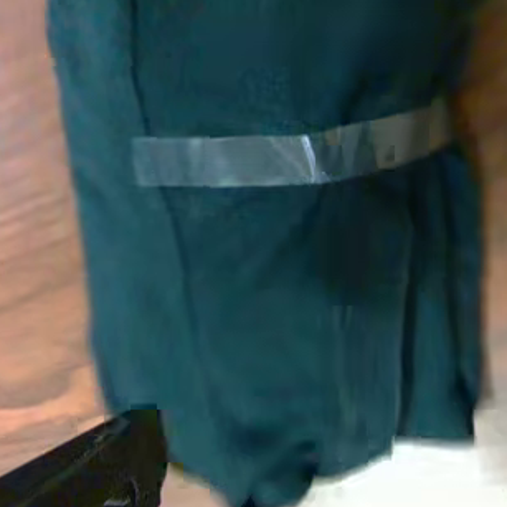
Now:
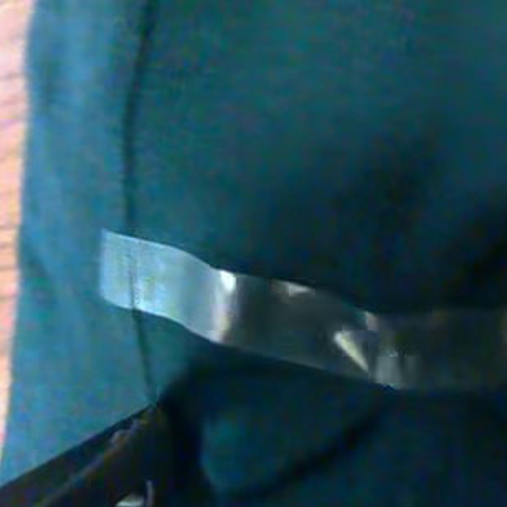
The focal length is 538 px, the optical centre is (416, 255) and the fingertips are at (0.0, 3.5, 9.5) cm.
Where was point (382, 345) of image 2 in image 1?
[313, 157]
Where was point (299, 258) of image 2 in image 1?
[252, 118]
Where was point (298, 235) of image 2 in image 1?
[248, 104]
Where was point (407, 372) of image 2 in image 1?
[330, 170]
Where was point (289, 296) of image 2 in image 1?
[252, 143]
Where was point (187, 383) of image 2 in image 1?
[200, 228]
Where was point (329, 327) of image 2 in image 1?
[279, 155]
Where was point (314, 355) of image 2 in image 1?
[275, 177]
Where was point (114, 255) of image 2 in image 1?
[142, 154]
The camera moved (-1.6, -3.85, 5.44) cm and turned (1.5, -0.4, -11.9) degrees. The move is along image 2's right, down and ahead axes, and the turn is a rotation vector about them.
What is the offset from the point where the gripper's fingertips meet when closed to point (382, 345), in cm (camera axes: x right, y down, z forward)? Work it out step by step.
Same point in image 1: (313, 157)
Lens distortion: small
Corrected for the turn = (313, 157) rotated by (-1.5, 0.4, 11.9) degrees = (338, 153)
Shift in y = 153 - 345 = -192 px
Pixels from centre = 153 - 255 = -102 px
Depth = (focal length * move down - pixels from centre * move ahead) / shift = (538 * (-3.85) - (-102) * 5.44) / (-192) = (-2071.3 - (-554.88)) / (-192) = -1516.42 / (-192) = 7.9 cm
Right of the camera = (x - centre x) * depth / focal length = (382 - 416) * 7.9 / 538 = -0.5 cm
Down from the camera = (y - centre y) * depth / focal length = (345 - 255) * 7.9 / 538 = 1.3 cm
From the fingertips = (right, down, depth) - fingertips = (-0.5, 1.3, 7.9) - (0.0, 3.5, 9.5) = (-0.5, -2.2, -1.6) cm
Is that point where the fingertips would close? no
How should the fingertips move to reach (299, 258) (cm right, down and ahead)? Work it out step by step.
Same point in image 1: (252, 118)
Lens distortion: small
Corrected for the turn = (252, 118) rotated by (-1.5, 0.4, 11.9) degrees = (287, 103)
Shift in y = 103 - 258 = -155 px
Pixels from centre = 103 - 255 = -152 px
Depth = (focal length * move down - pixels from centre * move ahead) / shift = (538 * (-3.85) - (-152) * 5.44) / (-155) = (-2071.3 - (-826.88)) / (-155) = -1244.42 / (-155) = 8.0 cm
Right of the camera = (x - centre x) * depth / focal length = (299 - 416) * 8.0 / 538 = -1.7 cm
Down from the camera = (y - centre y) * depth / focal length = (258 - 255) * 8.0 / 538 = 0.0 cm
From the fingertips = (right, down, depth) - fingertips = (-1.7, 0.0, 8.0) - (0.0, 3.5, 9.5) = (-1.7, -3.5, -1.5) cm
Is that point where the fingertips would close? no
